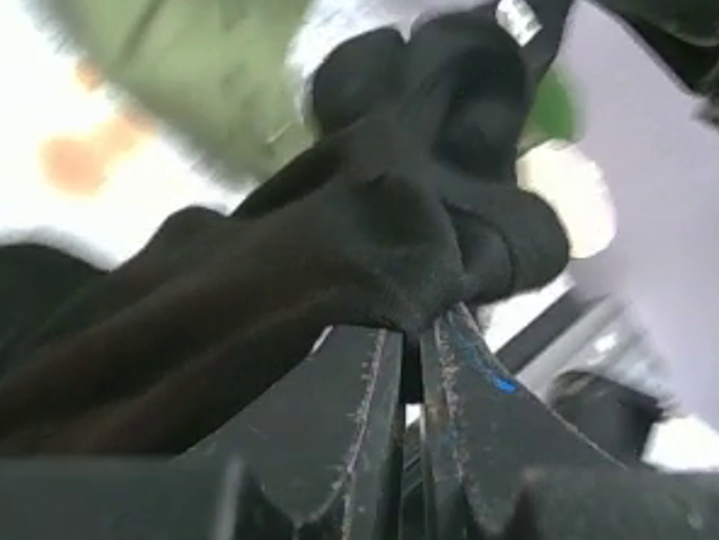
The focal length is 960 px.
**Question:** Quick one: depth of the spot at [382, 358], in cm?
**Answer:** Around 11cm.

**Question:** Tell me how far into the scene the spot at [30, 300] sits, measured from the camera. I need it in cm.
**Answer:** Somewhere near 44cm.

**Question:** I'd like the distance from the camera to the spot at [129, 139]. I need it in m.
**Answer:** Roughly 0.57m.

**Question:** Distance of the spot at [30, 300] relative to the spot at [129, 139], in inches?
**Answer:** I get 6in.

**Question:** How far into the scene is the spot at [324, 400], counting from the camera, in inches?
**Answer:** 4in, roughly.

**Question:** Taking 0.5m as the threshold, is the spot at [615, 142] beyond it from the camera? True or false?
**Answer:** True

